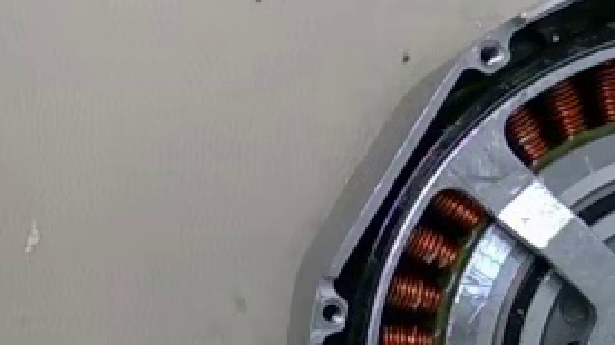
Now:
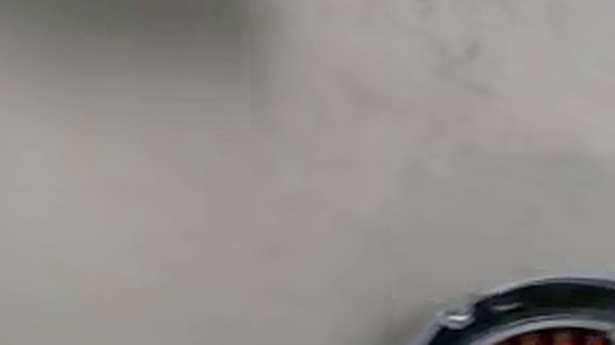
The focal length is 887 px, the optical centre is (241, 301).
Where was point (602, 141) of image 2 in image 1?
out of view
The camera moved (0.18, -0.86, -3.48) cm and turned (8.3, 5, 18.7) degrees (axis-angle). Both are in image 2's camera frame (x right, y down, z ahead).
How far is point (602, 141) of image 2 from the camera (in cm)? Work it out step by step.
In image 1: out of view, so can't triangulate
Depth ≈ 17.7 cm
